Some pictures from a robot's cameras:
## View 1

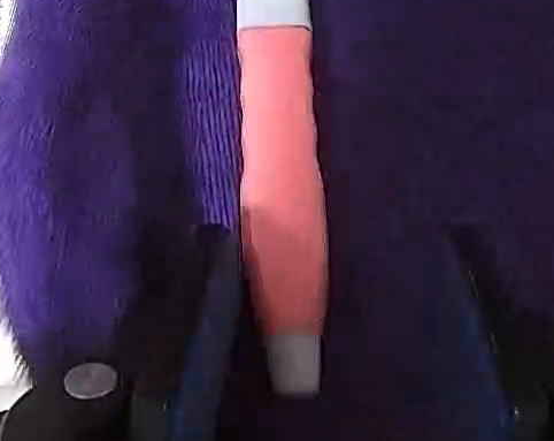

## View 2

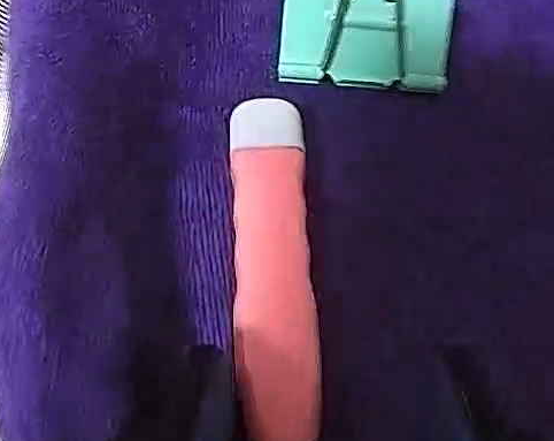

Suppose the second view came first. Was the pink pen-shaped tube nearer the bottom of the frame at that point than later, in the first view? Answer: Yes
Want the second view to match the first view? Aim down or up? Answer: Down
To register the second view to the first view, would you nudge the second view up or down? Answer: Up
